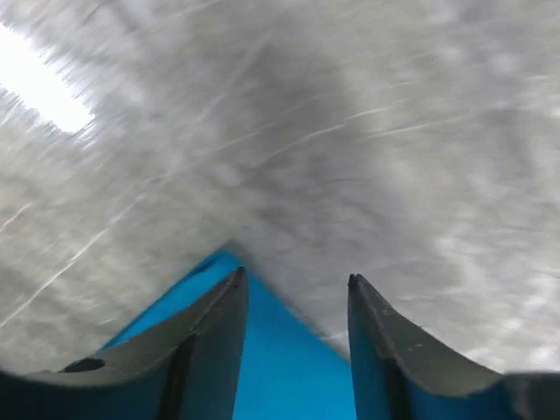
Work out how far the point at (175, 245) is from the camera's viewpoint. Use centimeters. Around 16.8 cm.
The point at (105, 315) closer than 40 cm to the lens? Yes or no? Yes.
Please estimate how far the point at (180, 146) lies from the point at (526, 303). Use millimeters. Around 171 mm.
